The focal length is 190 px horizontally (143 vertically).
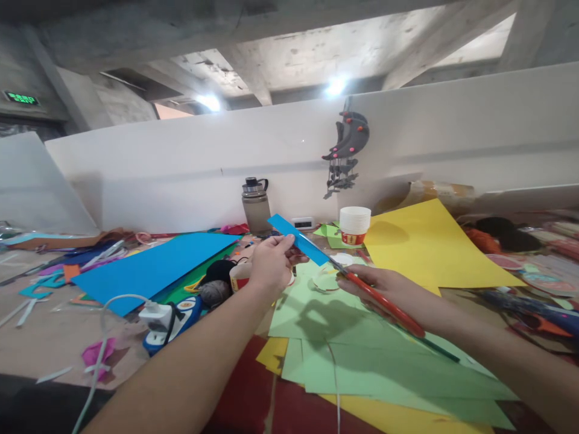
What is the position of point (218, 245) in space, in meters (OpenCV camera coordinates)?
(-0.213, 0.114, 0.549)

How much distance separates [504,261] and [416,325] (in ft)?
1.204

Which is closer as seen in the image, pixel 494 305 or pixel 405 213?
pixel 494 305

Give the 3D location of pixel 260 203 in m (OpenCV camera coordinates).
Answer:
(-0.095, -0.055, 0.605)

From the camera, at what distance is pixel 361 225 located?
1.602ft

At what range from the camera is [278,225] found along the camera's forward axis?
0.346 meters

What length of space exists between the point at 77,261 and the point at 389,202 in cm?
97.5

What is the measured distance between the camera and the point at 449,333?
0.655 feet

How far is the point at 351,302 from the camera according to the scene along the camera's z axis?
1.103ft

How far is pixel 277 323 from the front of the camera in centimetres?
29.9

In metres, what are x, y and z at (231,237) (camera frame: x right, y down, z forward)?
(-0.192, 0.090, 0.610)

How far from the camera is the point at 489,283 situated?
36.6 cm

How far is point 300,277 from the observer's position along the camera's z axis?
41.0 centimetres

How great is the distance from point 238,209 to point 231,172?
167 millimetres

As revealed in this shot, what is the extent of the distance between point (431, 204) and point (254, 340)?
1.760 ft

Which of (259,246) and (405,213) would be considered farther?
(405,213)

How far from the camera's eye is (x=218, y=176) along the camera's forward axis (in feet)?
2.023

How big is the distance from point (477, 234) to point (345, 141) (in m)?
0.448

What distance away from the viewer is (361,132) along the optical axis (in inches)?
16.68

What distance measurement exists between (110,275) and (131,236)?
0.900 feet
